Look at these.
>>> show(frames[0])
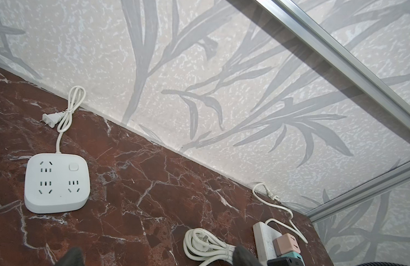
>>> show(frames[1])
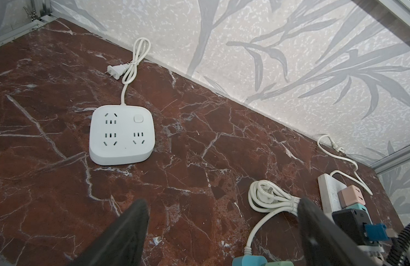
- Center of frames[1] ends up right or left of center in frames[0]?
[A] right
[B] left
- B
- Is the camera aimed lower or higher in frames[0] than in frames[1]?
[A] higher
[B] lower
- A
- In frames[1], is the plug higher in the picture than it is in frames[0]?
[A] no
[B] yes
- B
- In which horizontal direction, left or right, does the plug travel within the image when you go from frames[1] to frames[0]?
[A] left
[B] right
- A
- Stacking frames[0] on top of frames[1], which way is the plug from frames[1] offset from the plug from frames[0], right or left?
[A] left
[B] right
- B
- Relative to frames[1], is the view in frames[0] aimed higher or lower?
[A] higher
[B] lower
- A
